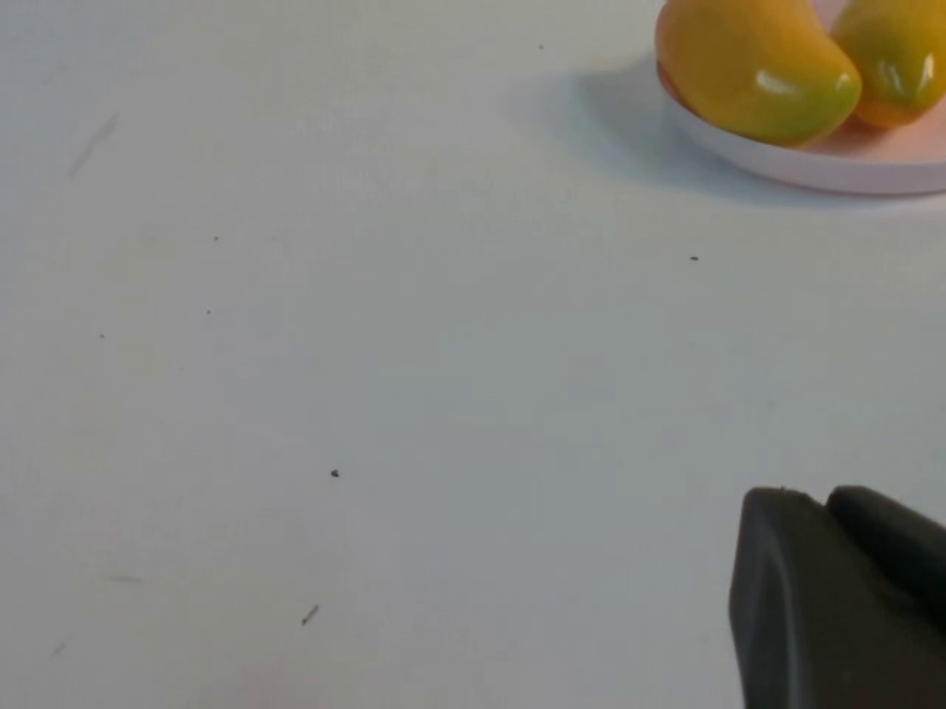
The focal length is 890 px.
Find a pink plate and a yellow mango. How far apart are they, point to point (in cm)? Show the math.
Pink plate: at (881, 170), depth ≈ 32.3 cm
Yellow mango: at (757, 67), depth ≈ 33.1 cm
Difference across the image ≈ 5.8 cm
Depth difference = 33.1 - 32.3 = 0.8 cm
Straight-line distance = √(difference across the image² + depth difference²) = √(5.8² + 0.8²) = 5.9 cm
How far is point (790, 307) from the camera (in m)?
0.281
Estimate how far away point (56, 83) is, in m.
0.452
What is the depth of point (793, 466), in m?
0.237
